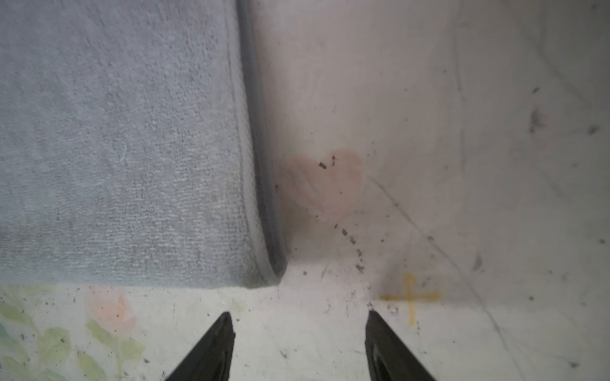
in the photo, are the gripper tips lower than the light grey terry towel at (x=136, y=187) yes
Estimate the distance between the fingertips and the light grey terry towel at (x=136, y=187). 10.2 cm
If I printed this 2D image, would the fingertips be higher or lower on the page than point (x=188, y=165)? lower
